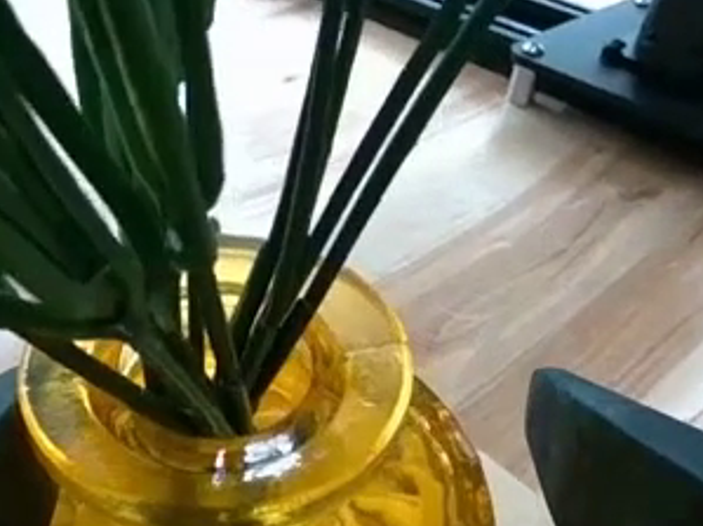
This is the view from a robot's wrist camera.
[request] Compare the depth of point [553, 346] and point [544, 383]. Which is farther?
[reply] Point [553, 346].
[request] Seen from the camera, which is farther off, point [429, 315] or point [546, 36]?
[reply] Point [546, 36].
[request] Point [584, 177] and point [678, 398]: which of them is farther from the lens?
[reply] Point [584, 177].
[request] Estimate depth: point [523, 311].
[reply] Roughly 10.1 inches.
